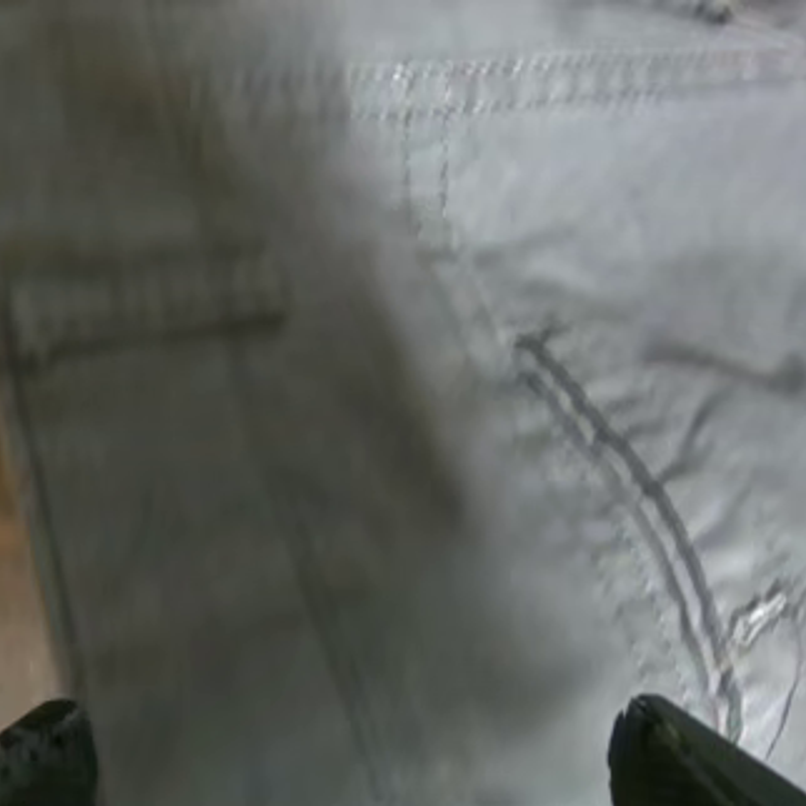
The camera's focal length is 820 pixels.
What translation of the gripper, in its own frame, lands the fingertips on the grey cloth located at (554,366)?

To get to the grey cloth located at (554,366): 5.0 cm right, 0.2 cm up and 12.0 cm forward.

